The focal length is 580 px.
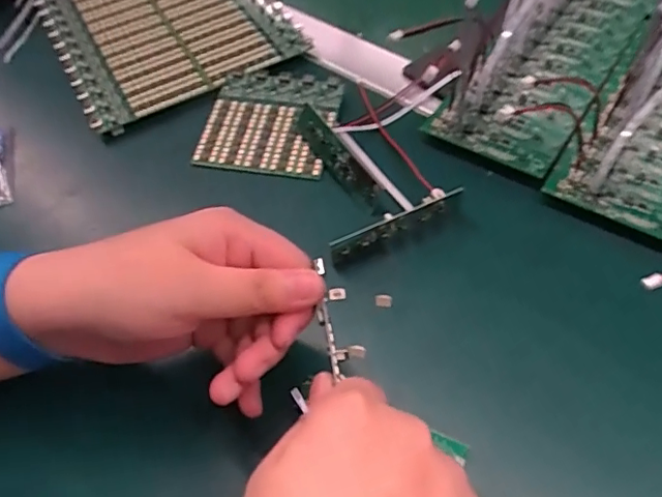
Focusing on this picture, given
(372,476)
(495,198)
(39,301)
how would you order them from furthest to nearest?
(495,198) > (39,301) > (372,476)

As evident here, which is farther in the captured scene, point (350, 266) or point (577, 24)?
point (577, 24)

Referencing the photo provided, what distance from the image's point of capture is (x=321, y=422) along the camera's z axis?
198mm

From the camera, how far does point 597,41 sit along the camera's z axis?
440 mm

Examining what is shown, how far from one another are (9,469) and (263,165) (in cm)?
22.4

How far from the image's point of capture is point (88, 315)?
0.788 feet

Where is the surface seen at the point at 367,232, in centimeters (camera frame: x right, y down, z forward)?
(2.1, -0.9, 32.6)

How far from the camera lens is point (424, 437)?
7.57 inches

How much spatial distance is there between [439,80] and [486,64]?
0.06 meters

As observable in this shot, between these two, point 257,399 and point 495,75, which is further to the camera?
point 495,75

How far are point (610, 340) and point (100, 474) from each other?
31.5 centimetres

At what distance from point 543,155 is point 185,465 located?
0.28 meters

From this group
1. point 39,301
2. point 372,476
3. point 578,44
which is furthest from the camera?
point 578,44

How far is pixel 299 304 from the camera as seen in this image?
9.53 inches

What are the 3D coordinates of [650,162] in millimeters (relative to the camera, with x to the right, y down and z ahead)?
(197, -53, 353)

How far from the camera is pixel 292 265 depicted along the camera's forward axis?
0.814ft

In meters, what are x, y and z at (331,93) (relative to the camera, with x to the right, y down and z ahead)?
(0.001, -0.113, 0.428)

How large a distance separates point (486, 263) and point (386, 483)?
202 millimetres

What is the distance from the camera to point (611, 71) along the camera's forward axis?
1.367 ft

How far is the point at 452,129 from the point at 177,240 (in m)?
0.21

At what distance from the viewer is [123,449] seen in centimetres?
30.6

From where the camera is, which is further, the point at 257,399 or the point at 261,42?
the point at 261,42

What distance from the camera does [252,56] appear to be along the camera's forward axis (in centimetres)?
47.6
